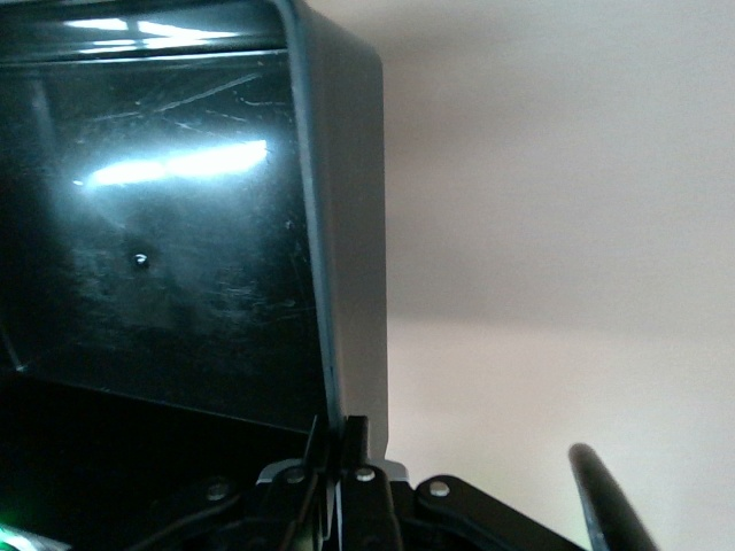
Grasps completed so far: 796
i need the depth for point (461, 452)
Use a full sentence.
Looking through the camera, point (461, 452) is about 46.7 cm away.
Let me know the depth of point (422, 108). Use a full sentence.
From the lens, point (422, 108) is about 29.2 cm away.
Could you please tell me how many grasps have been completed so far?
796 grasps
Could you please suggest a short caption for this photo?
Gripper at a dark bin's edge
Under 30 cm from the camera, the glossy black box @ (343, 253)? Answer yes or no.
yes
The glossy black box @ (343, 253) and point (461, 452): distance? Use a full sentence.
distance from the glossy black box @ (343, 253) to point (461, 452) is roughly 39.5 cm
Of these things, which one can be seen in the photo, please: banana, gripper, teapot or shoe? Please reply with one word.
Gripper
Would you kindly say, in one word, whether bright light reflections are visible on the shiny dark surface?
Yes
